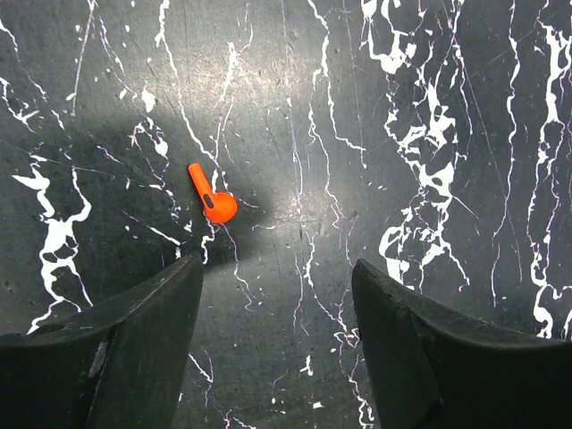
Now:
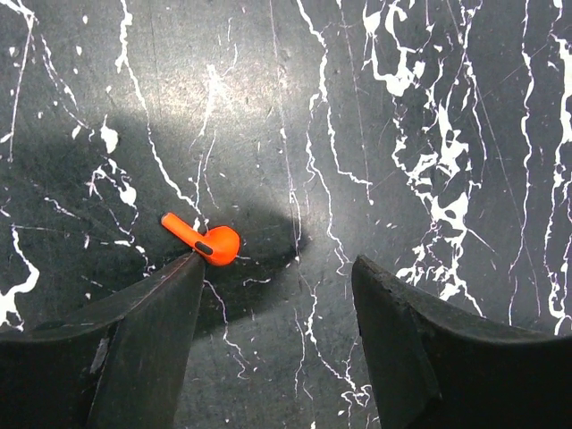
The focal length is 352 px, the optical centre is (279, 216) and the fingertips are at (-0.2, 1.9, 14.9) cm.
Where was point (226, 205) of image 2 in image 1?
[240, 160]
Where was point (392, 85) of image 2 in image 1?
[386, 64]
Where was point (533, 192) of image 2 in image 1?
[517, 166]
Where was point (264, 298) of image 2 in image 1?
[269, 243]
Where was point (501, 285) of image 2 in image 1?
[484, 250]
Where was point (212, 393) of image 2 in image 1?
[223, 320]
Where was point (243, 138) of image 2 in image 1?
[255, 104]
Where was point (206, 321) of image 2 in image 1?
[220, 258]
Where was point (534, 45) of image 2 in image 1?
[520, 30]
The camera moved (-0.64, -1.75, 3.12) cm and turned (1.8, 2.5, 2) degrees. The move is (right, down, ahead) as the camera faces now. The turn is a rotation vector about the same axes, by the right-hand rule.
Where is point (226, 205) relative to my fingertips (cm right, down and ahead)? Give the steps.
In image 1: (240, 160)
Lens distortion: small
Corrected for the turn = (240, 160) rotated by (-1.8, -2.5, -2) degrees = (223, 173)
Disparity in y = 173 - 205 = -32 px
Pixels from centre = 173 - 216 = -43 px
Depth = (focal length · move down - pixels from centre · move ahead) / disparity = (352 · (-1.75) - (-43) · 3.12) / (-32) = (-616 - (-134.16)) / (-32) = -481.84 / (-32) = 15.1 cm
Right of the camera = (x - centre x) · depth / focal length = (226 - 279) · 15.1 / 352 = -2.3 cm
Down from the camera = (y - centre y) · depth / focal length = (205 - 216) · 15.1 / 352 = -0.5 cm
From the fingertips = (right, down, depth) - fingertips = (-2.3, -0.5, 15.1) - (-0.2, 1.9, 14.9) = (-2.1, -2.4, 0.2) cm
Between the fingers? no
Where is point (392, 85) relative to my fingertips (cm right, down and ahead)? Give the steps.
In image 1: (386, 64)
Lens distortion: small
Corrected for the turn = (386, 64) rotated by (-1.8, -2.5, -2) degrees = (363, 75)
Disparity in x = 363 - 392 = -29 px
Pixels from centre = 363 - 279 = 84 px
Depth = (focal length · move right - pixels from centre · move ahead) / disparity = (352 · (-0.64) - 84 · 3.12) / (-29) = (-225.28 - 262.08) / (-29) = -487.36 / (-29) = 16.8 cm
Right of the camera = (x - centre x) · depth / focal length = (392 - 279) · 16.8 / 352 = 5.4 cm
Down from the camera = (y - centre y) · depth / focal length = (85 - 216) · 16.8 / 352 = -6.3 cm
From the fingertips = (right, down, depth) - fingertips = (5.4, -6.3, 16.8) - (-0.2, 1.9, 14.9) = (5.6, -8.2, 1.9) cm
Between the fingers? no
